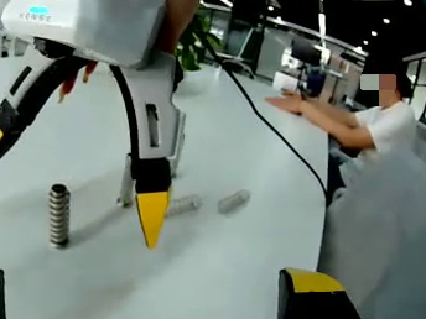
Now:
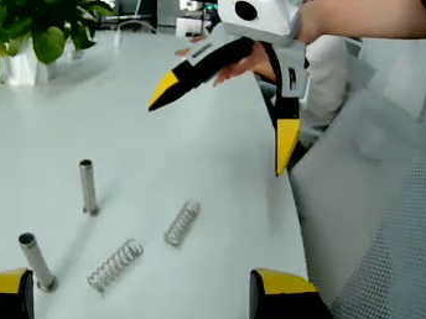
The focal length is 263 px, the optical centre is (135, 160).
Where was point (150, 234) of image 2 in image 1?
[208, 199]
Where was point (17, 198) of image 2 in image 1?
[116, 150]
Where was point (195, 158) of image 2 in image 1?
[256, 170]
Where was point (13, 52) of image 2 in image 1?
hidden
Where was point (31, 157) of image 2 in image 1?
hidden
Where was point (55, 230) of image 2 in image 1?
hidden
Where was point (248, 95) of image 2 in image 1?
[315, 147]
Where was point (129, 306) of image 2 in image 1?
[180, 231]
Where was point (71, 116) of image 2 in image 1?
hidden
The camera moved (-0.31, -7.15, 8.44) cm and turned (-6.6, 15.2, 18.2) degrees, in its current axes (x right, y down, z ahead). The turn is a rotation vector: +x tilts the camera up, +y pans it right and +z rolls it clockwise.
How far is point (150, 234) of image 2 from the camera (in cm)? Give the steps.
Match in image 1: (208, 199)
Lens distortion: small
With the camera's turn undone = (208, 199) rotated by (6.6, -15.2, -18.2) degrees = (141, 155)
Parallax in y = 155 − 234 = -79 px
Pixels from centre = 155 − 160 = -5 px
Depth = (focal length × move down − pixels from centre × move ahead) ÷ parallax = (263 × (-7.15) − (-5) × 8.44) ÷ (-79) = (-1880.45 − (-42.2)) ÷ (-79) = -1838.25 ÷ (-79) = 23.3 cm
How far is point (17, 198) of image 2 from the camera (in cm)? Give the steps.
Match in image 1: (116, 150)
Lens distortion: too large to triangulate
Depth by eye ≈ 26.2 cm
